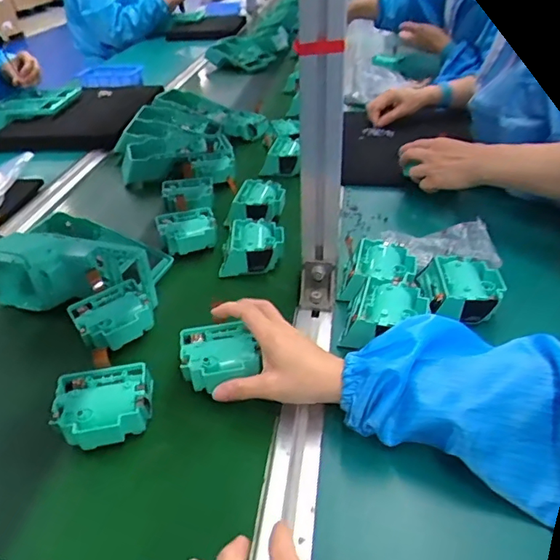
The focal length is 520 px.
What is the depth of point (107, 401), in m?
0.420
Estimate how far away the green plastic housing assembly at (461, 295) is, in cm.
53.7
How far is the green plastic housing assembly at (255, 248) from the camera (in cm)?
63.6
